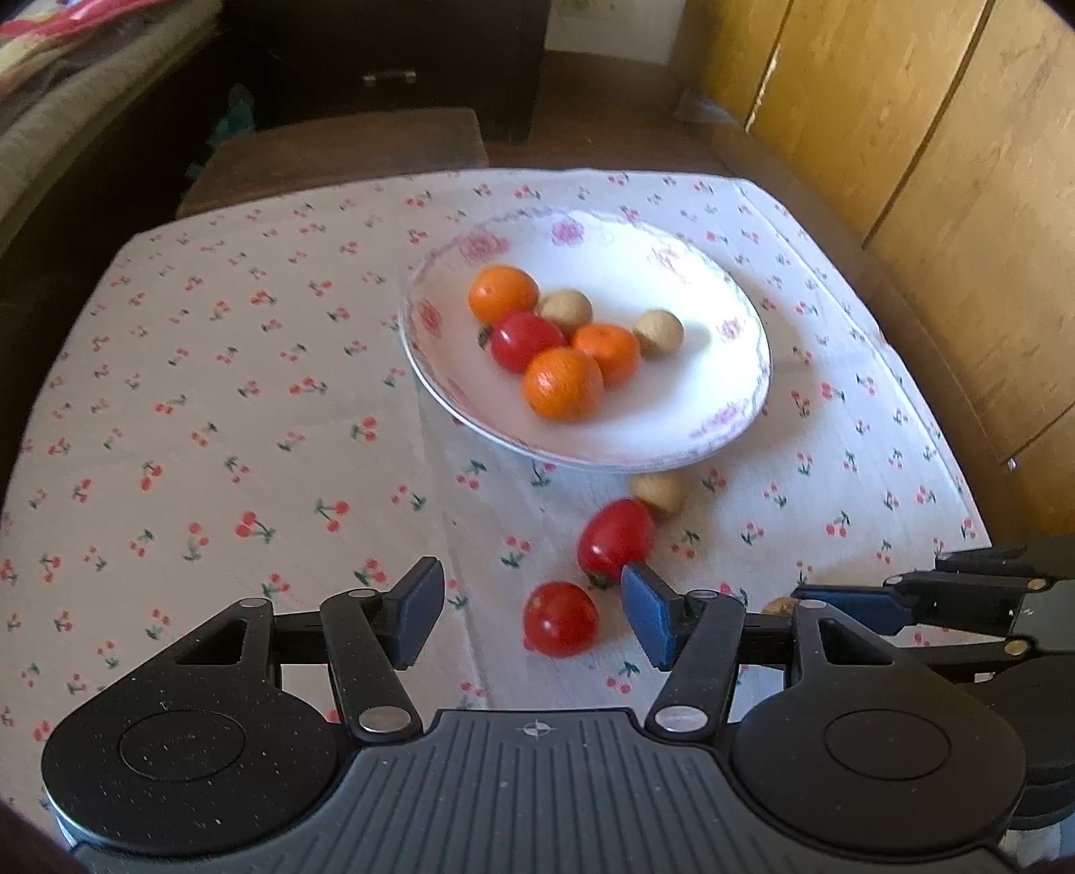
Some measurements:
### teleop here, will the round red tomato @ <557, 614> fit between the pads at 0.49 inches open? Reply YES or NO.
NO

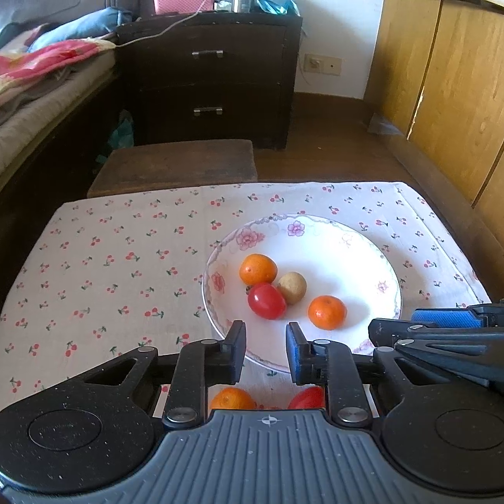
### teleop here, will the red tomato @ <266, 301> fit between the pads at 0.7 inches open? Reply YES or NO.
NO

